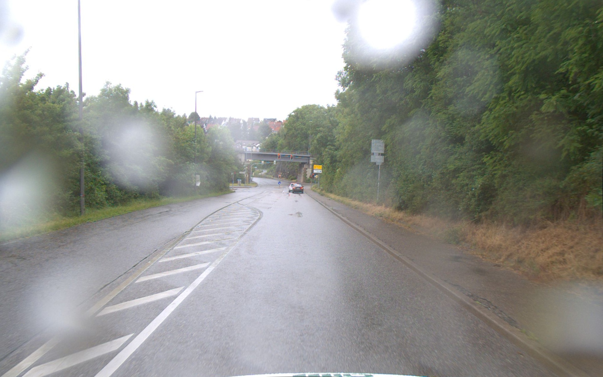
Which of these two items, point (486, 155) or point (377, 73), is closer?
point (486, 155)

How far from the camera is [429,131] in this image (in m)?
18.1

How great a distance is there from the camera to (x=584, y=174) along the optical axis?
939 centimetres

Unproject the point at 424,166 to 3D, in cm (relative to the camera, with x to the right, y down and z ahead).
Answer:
(449, -70, 1927)

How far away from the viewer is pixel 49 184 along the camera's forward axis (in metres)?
20.3

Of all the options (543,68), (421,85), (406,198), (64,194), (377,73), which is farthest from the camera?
(377,73)

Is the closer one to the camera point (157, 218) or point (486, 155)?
point (486, 155)

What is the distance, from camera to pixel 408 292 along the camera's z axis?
7.40m

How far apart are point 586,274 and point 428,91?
42.2 feet

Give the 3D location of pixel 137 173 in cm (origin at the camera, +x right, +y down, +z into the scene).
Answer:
(-1076, -70, 3229)

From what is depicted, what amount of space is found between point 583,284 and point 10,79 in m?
19.1

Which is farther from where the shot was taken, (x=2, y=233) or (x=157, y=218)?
(x=157, y=218)

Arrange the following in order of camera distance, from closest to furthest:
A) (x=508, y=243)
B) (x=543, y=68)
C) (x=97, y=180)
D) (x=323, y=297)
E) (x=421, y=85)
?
(x=323, y=297) → (x=508, y=243) → (x=543, y=68) → (x=421, y=85) → (x=97, y=180)

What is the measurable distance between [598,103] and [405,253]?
461 cm

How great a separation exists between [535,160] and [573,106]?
1541 millimetres

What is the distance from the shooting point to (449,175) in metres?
16.4

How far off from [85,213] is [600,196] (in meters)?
19.4

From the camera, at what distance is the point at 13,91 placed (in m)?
18.3

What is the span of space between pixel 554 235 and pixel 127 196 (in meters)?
26.1

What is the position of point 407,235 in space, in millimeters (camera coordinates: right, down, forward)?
(3091, 1454, 15552)

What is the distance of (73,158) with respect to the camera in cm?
2093

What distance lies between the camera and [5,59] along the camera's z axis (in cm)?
1818

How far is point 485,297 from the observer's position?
678 centimetres
